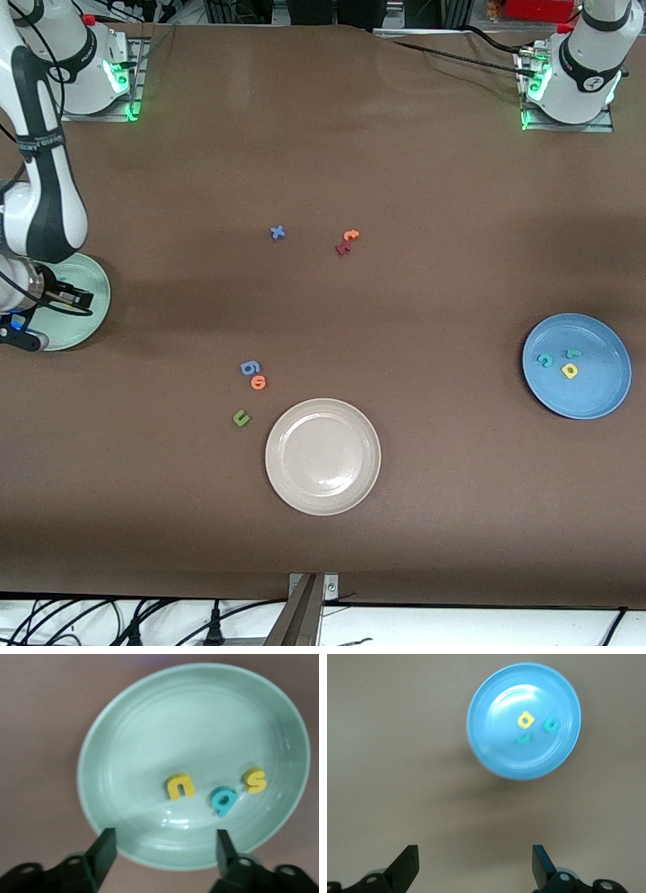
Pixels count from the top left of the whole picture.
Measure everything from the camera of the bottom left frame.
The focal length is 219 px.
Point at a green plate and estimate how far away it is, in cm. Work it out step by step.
Position in the image: (282, 724)
Opposite edges: (82, 810), (303, 722)
Span in the image = √((303 - 82)² + (810 - 722)²) = 238 px
Physical span ≈ 19.3 cm
Distance = focal length × physical span / span in the image = 219 × 19.3 / 238 = 17.8 cm
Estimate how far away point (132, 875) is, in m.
0.258
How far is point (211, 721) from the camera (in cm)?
18.9
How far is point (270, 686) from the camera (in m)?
0.160
